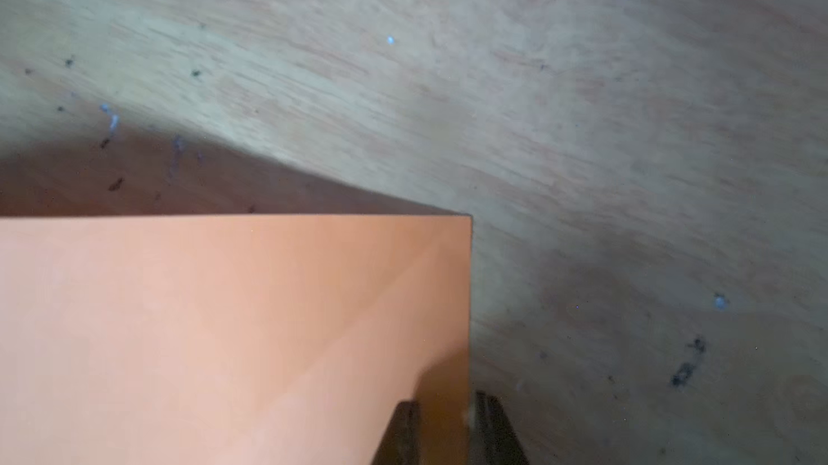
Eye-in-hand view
Left or right: where is the orange sheet at (154, 367) relative to the jaws? Answer: left
The orange sheet at (154, 367): how far above or below the gripper axis, as the wrist camera sees it? Answer: Target offset 1.1 centimeters up.
